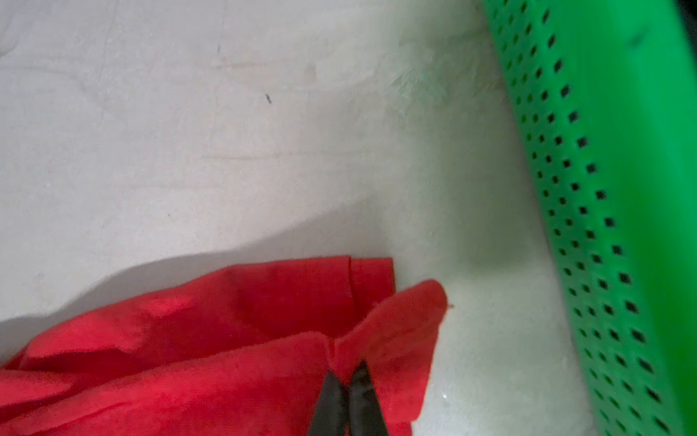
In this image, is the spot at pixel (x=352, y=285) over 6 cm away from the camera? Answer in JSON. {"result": true}
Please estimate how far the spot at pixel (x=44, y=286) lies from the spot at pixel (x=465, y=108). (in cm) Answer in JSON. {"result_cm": 22.0}
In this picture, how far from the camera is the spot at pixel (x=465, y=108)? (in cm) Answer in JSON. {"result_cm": 15.0}
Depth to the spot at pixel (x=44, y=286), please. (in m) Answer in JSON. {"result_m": 0.154}
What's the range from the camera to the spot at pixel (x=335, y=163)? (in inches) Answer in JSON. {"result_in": 6.0}
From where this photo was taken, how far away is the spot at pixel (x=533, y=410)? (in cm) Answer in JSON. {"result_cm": 14.1}
